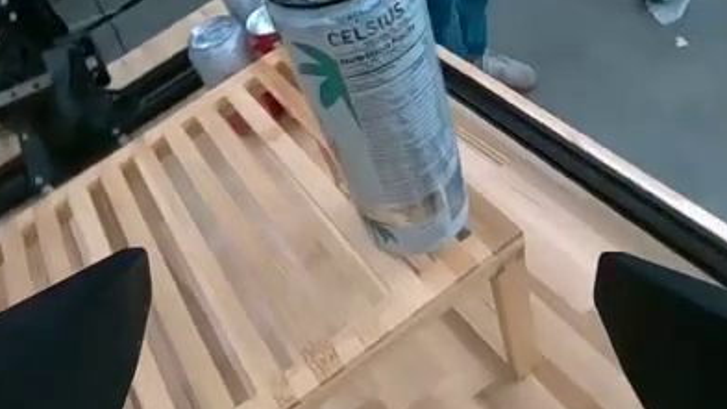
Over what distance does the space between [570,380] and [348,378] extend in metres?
0.198

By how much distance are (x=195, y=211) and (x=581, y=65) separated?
1676 millimetres

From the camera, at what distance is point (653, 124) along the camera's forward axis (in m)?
1.609

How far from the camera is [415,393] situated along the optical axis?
44.6cm

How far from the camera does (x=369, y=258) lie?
320 mm

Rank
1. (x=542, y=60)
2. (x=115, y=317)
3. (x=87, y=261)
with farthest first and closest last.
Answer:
(x=542, y=60), (x=87, y=261), (x=115, y=317)

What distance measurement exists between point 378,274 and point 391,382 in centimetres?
17.4

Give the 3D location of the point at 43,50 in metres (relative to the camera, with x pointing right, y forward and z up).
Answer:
(-0.296, 0.529, 0.142)

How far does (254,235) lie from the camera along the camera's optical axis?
0.352 metres

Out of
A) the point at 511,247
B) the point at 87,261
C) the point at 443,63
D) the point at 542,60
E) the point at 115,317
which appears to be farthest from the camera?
the point at 542,60

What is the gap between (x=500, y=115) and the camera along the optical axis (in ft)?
1.894

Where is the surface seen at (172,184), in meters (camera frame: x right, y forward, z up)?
(-0.130, 0.402, 0.014)

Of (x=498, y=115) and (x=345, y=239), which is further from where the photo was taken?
(x=498, y=115)

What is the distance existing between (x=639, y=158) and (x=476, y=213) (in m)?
1.398

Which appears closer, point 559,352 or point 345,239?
point 345,239

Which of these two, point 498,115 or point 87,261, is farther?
point 498,115

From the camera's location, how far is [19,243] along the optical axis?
0.407 meters

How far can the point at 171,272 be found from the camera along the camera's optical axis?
352mm

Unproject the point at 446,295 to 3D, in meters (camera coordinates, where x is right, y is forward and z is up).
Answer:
(0.041, 0.302, -0.044)

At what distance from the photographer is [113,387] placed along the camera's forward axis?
0.090 metres

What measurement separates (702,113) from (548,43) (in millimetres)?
513

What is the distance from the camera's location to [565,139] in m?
0.533

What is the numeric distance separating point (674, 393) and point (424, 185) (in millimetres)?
185
